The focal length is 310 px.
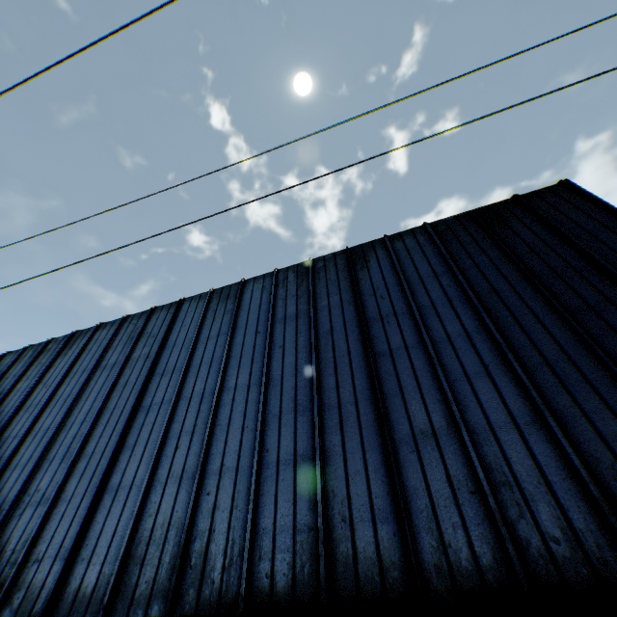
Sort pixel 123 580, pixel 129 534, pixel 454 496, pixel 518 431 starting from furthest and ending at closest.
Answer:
pixel 129 534, pixel 123 580, pixel 518 431, pixel 454 496

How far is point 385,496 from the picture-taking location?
18.3 ft

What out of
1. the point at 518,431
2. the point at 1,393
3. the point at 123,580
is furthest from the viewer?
the point at 1,393

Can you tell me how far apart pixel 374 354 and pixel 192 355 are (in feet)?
19.9

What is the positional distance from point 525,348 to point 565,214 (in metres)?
5.13

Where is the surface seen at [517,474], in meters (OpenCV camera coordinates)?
(3.49, 2.78, 5.16)

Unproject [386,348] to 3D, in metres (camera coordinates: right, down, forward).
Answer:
(1.97, 1.01, 7.82)

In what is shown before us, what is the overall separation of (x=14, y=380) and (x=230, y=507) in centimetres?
1285

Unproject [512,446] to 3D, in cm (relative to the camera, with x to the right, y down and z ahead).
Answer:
(361, 245, 546)

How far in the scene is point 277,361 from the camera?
8789 millimetres

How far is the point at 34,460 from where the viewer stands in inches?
367

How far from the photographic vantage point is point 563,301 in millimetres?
7074

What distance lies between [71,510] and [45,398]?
5.62m

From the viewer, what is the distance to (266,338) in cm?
959

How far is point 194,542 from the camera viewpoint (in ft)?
20.2

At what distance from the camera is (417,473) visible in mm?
5660

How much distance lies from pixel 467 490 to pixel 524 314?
13.8ft

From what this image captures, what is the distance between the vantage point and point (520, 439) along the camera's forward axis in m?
5.50

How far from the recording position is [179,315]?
12250mm

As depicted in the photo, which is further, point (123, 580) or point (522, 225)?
point (522, 225)

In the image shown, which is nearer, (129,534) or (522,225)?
(129,534)

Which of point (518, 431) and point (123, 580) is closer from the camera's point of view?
point (518, 431)

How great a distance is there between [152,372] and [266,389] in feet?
15.2
